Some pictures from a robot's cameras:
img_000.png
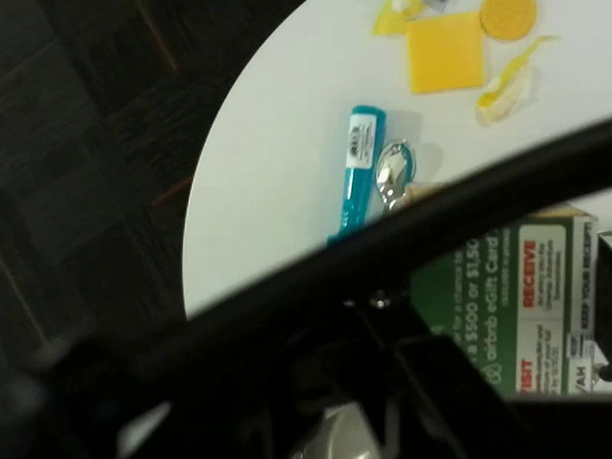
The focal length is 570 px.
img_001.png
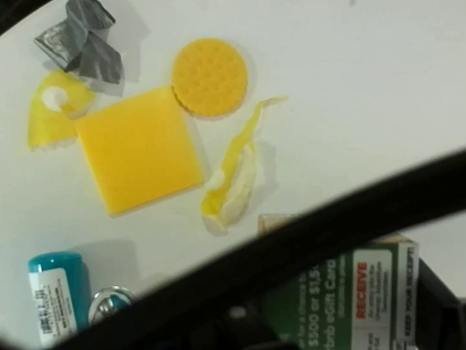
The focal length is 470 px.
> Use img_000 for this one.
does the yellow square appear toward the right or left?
right
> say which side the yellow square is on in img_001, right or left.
left
